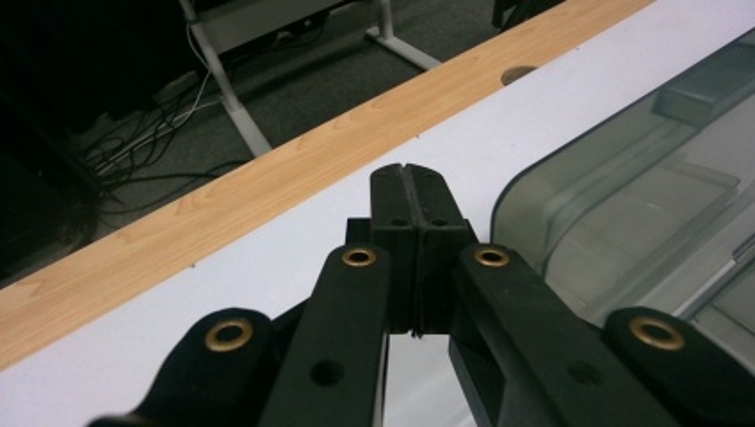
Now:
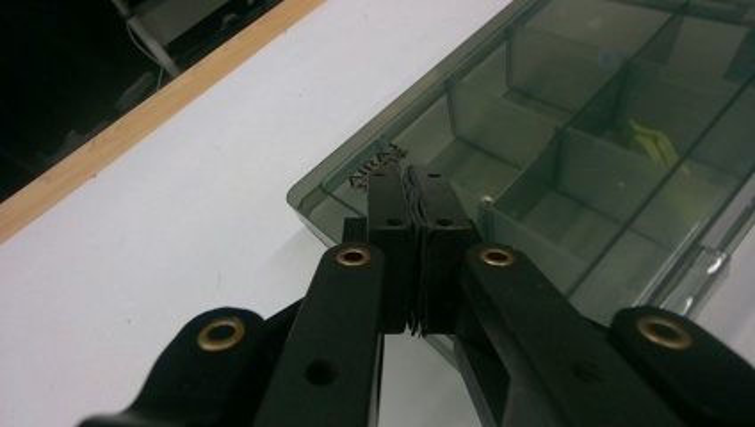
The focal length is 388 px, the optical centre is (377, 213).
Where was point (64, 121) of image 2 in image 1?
[101, 103]
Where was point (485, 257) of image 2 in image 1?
on the gripper
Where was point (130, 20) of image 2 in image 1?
[194, 25]
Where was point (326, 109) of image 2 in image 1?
hidden
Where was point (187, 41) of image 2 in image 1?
[240, 51]
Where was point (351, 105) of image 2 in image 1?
hidden
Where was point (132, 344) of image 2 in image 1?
out of view
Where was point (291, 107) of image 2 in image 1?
hidden
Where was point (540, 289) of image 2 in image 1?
on the gripper
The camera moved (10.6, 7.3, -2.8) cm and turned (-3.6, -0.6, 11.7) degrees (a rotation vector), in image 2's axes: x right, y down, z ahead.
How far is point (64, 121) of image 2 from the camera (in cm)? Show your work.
Match in image 1: (101, 103)
Lens distortion: small
Corrected for the turn = (101, 103) rotated by (3.6, 0.6, -11.7) degrees = (84, 136)
Disparity in x = 84 − 64 = 20 px
Pixels from centre = 84 − 377 = -293 px
Depth = (focal length × move right − pixels from centre × move ahead) / disparity = (388 × 10.6 − (-293) × (-2.8)) / 20 = (4112.8 − 820.4) / 20 = 3292.4 / 20 = 164.6 cm
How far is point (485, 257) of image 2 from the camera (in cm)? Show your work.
Match in image 1: it moves with the camera, so can't triangulate
Depth ≈ 7.8 cm
